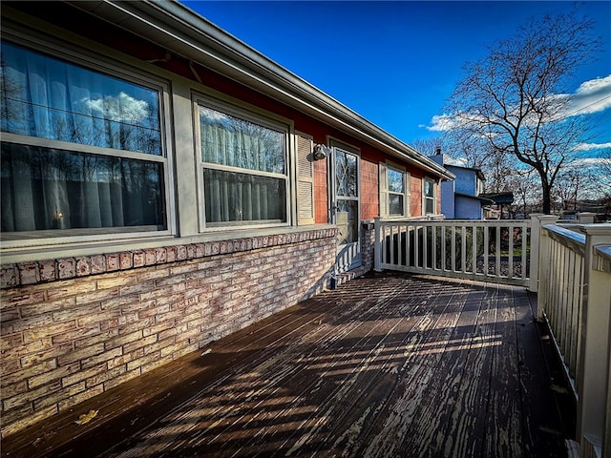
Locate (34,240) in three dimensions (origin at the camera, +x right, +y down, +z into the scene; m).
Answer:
(-1.64, 0.07, 1.73)

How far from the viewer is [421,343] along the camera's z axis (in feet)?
8.13

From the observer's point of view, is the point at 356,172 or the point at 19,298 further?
the point at 356,172

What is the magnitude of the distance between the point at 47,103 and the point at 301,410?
243cm

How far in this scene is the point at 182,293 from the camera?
2.38 metres

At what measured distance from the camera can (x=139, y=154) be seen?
7.29ft

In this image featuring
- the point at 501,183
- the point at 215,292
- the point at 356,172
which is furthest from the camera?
the point at 501,183

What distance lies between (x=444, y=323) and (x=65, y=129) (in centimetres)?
354

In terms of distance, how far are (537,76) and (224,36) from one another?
48.4 ft

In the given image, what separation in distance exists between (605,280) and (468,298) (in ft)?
9.08

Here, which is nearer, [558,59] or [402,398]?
[402,398]

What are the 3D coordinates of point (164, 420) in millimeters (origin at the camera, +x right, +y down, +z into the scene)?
(-801, 1089, 1626)

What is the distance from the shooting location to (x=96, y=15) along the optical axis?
1.81 m

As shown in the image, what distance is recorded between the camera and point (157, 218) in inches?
93.3

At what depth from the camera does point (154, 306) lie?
2.18m

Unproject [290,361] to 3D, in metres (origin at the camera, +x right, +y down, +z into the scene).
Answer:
(-0.12, 1.04, 2.25)

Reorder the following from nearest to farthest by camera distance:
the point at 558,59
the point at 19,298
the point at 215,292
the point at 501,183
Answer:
the point at 19,298 → the point at 215,292 → the point at 558,59 → the point at 501,183

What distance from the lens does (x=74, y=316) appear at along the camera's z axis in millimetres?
1754

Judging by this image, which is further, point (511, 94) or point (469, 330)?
point (511, 94)

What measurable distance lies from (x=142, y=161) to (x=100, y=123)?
0.36m

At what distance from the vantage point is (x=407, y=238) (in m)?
5.07

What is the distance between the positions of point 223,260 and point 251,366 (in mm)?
994

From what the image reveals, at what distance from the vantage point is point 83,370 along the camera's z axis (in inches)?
71.2
